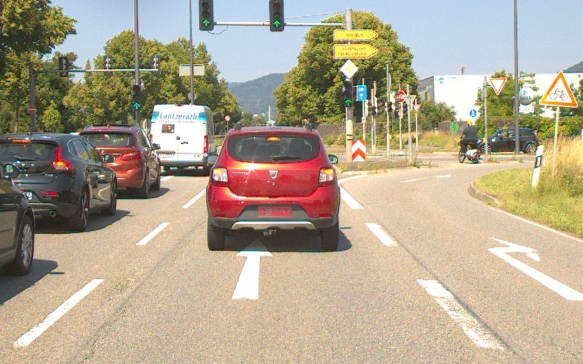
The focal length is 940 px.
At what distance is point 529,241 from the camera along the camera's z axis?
13.2m

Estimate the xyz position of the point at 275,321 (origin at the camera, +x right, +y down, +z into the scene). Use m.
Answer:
(-0.13, 1.07, 7.65)

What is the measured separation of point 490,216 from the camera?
666 inches

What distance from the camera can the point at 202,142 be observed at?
3094cm

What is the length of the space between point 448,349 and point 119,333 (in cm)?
248

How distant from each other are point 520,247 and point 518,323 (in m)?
4.99

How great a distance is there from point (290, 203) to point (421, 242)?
7.43 ft

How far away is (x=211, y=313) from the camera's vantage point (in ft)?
26.4

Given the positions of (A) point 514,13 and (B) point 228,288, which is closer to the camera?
(B) point 228,288

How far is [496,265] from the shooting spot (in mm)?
10825

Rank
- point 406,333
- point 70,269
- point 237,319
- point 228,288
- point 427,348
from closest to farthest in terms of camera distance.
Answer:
point 427,348
point 406,333
point 237,319
point 228,288
point 70,269

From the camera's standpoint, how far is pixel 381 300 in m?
8.66

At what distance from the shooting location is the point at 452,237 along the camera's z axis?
13791mm

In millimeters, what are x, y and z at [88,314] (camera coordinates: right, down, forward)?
(-1699, 1048, 7958)

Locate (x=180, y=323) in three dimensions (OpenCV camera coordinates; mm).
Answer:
(-881, 1074, 7556)

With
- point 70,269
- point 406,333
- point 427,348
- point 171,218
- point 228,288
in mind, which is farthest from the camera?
point 171,218

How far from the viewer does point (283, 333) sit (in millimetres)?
7300

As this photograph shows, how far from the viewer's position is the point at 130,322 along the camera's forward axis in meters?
7.71

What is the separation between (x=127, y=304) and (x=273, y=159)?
152 inches

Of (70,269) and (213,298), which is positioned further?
(70,269)

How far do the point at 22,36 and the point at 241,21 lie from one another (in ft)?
84.9

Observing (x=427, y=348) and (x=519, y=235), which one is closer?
(x=427, y=348)

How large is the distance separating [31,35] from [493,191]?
156ft
